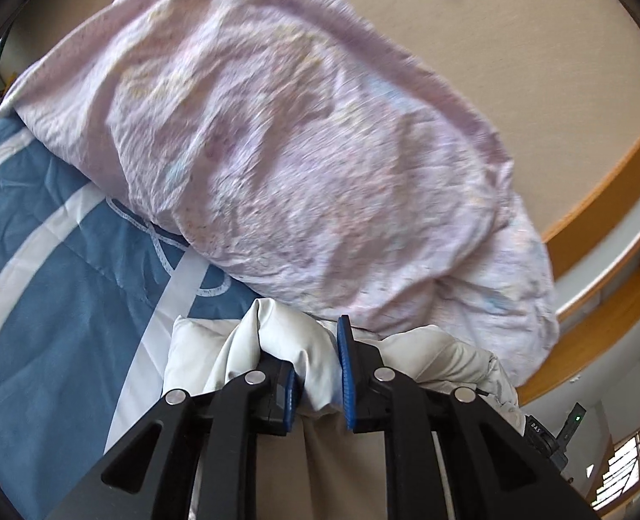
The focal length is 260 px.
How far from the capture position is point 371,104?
20.3 centimetres

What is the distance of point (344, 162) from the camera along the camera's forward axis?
0.20 metres

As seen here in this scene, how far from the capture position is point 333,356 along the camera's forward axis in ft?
0.30

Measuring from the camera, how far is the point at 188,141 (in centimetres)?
16.2

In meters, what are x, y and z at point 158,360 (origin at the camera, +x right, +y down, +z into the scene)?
(-0.119, 0.074, 0.155)

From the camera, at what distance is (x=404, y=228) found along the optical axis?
0.795 ft

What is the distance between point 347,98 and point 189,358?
0.781 ft

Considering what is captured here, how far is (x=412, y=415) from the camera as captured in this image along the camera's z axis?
0.06m

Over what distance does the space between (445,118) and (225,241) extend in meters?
0.27

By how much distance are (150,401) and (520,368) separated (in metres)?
0.64

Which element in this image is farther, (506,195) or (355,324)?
(506,195)

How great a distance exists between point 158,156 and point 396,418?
211 mm

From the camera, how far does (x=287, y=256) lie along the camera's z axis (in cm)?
22.1

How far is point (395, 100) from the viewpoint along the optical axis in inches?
8.54

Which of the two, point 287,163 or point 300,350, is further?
point 287,163

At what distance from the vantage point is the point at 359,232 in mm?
222

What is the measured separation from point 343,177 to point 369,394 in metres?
0.17

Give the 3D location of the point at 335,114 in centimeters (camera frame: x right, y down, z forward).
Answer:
(1.3, -12.3, 19.8)

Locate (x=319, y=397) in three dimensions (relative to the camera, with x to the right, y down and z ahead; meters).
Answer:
(0.000, 0.048, 0.082)

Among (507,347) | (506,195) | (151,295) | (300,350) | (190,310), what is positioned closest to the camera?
(300,350)

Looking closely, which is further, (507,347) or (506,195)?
(507,347)

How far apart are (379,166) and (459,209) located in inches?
4.75

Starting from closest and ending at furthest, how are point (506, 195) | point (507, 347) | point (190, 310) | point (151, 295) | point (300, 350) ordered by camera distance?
point (300, 350)
point (151, 295)
point (190, 310)
point (506, 195)
point (507, 347)
